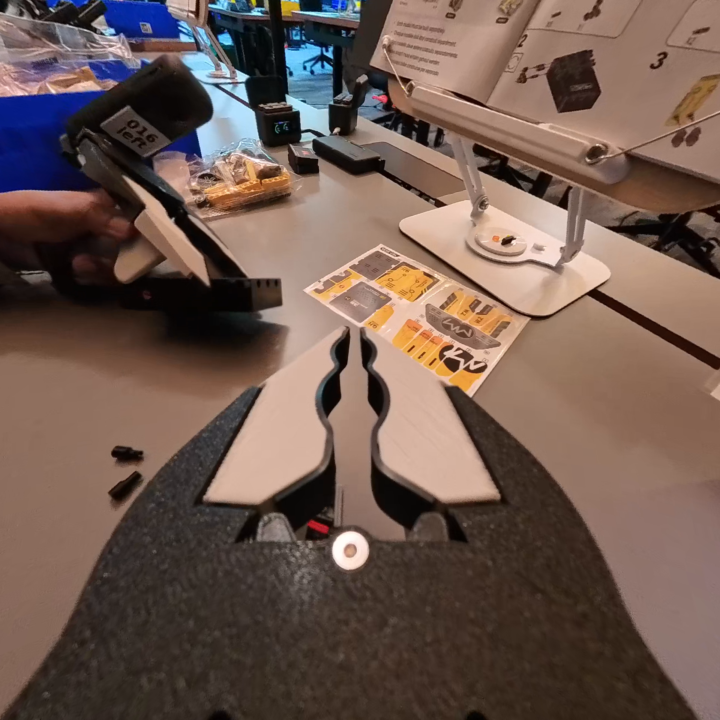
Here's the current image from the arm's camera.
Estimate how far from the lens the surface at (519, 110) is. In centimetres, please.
I'd say 22.8 centimetres.
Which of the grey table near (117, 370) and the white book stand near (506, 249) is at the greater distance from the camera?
The farther one is the white book stand.
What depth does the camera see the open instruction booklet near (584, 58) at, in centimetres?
I'd say 19.7 centimetres.
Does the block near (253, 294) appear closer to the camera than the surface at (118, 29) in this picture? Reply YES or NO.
YES
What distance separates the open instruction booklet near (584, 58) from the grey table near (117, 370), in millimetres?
It's about 394 millimetres.
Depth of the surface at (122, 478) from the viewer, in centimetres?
It's roughly 18.5 centimetres from the lens.
